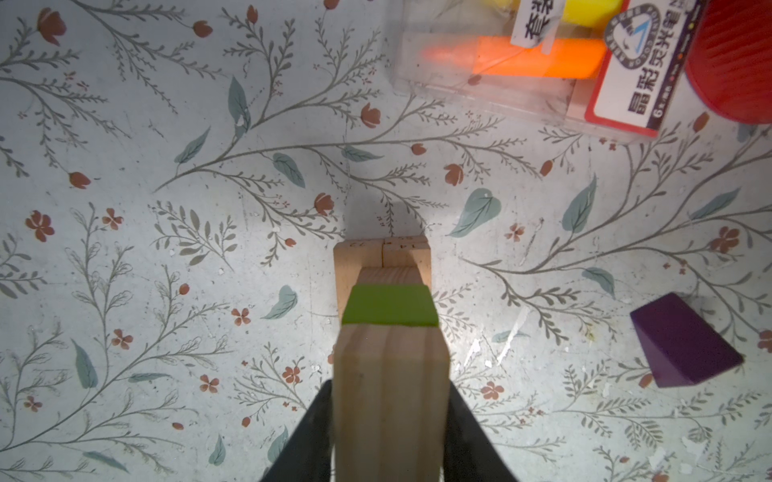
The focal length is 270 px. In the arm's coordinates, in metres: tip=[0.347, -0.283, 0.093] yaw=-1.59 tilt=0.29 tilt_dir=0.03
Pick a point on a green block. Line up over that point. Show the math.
Green block: pixel (390, 305)
Going straight down, the gripper lands at: (384, 398)
Gap right in the image ≈ 0.001 m
Gap up in the image ≈ 0.032 m
Image right, in the arm's axes = (cos(yaw), sin(yaw)) = (cos(-1.59), sin(-1.59)) = (-0.019, -1.000)
Image up, in the arm's axes = (-sin(yaw), cos(yaw)) = (1.000, -0.019)
Move = gap right * image right + gap up * image up = 0.001 * (-0.019, -1.000) + 0.032 * (1.000, -0.019) = (0.032, -0.002) m
New position = tip + move = (0.347, -0.283) + (0.032, -0.002) = (0.379, -0.285) m
Length of the move = sqrt(0.032^2 + (-0.002)^2) = 0.032 m
Already lined up (within 0.02 m)? 0.032 >= 0.02, so no
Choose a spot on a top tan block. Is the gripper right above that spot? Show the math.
Top tan block: pixel (390, 376)
Going straight down, the gripper lands at: (384, 398)
Gap right in the image ≈ 0.002 m
Gap up in the image ≈ 0.024 m
Image right, in the arm's axes = (cos(yaw), sin(yaw)) = (cos(-1.59), sin(-1.59)) = (-0.019, -1.000)
Image up, in the arm's axes = (-sin(yaw), cos(yaw)) = (1.000, -0.019)
Move = gap right * image right + gap up * image up = 0.002 * (-0.019, -1.000) + 0.024 * (1.000, -0.019) = (0.024, -0.002) m
New position = tip + move = (0.347, -0.283) + (0.024, -0.002) = (0.371, -0.285) m
Length of the move = sqrt(0.024^2 + (-0.002)^2) = 0.024 m
Lined up (within 0.02 m)? 0.024 >= 0.02, so no
